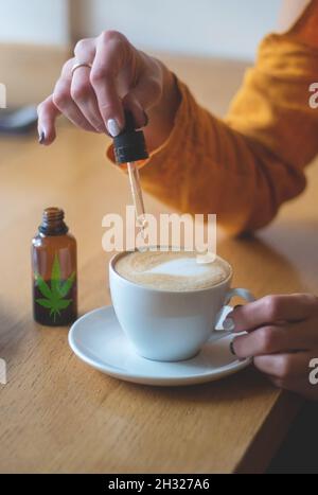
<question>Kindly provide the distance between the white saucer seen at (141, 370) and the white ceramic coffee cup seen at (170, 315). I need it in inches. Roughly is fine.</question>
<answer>2</answer>
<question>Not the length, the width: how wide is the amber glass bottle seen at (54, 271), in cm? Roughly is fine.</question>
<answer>4</answer>
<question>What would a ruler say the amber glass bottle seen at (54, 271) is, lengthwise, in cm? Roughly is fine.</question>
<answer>10</answer>
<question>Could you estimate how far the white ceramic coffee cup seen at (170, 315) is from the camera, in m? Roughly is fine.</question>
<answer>0.88</answer>
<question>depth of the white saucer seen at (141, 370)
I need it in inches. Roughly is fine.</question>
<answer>35</answer>
